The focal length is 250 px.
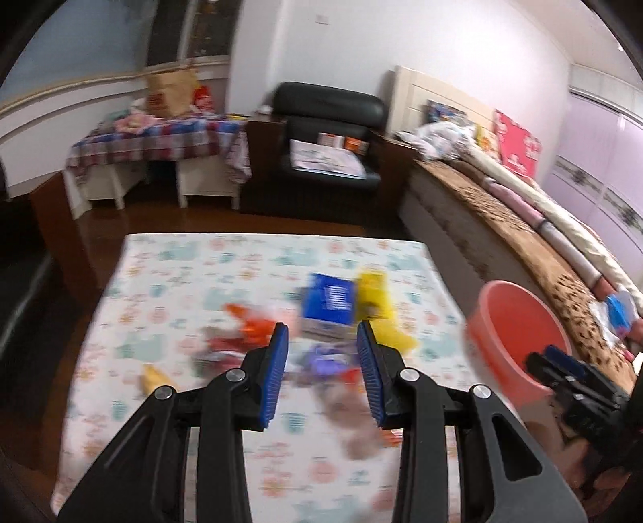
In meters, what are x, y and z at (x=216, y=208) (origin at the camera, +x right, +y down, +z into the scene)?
(-0.635, -0.340, 1.361)

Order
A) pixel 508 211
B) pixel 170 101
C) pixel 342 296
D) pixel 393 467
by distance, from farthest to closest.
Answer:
pixel 170 101
pixel 508 211
pixel 342 296
pixel 393 467

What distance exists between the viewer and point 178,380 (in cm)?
19.2

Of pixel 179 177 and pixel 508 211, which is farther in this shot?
pixel 179 177

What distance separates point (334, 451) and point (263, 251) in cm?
27.9

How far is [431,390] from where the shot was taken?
2.60 inches

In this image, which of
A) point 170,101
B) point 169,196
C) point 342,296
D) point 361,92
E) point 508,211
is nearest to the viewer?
point 342,296

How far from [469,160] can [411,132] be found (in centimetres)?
43.7

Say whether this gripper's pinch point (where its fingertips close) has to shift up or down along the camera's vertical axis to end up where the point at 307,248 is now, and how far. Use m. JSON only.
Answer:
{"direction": "up", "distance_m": 0.060}

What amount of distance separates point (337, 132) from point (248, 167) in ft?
2.226

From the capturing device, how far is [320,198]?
1.292 m

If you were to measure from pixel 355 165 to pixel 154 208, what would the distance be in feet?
4.116

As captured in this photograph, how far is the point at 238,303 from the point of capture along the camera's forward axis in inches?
11.12

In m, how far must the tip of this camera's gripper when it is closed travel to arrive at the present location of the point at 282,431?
0.125

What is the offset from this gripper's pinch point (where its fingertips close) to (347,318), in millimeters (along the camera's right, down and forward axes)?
(27, 23, 130)

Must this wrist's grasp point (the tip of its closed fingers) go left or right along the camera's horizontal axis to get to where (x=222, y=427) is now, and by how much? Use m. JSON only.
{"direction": "left", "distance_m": 0.027}

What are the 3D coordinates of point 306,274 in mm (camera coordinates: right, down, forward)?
(-22, 13, 342)

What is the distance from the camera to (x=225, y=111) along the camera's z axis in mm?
1466

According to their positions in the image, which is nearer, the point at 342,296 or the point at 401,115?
the point at 342,296

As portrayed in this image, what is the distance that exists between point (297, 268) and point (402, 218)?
1195 millimetres

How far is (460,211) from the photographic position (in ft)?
2.908

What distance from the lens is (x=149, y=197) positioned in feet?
4.466

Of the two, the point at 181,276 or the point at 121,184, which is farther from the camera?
the point at 121,184

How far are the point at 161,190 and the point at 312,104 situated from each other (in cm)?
121.6

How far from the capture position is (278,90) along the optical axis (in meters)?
1.365

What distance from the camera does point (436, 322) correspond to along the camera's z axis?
307mm

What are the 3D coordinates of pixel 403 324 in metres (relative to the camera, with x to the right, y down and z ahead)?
(0.104, 0.076, 0.300)
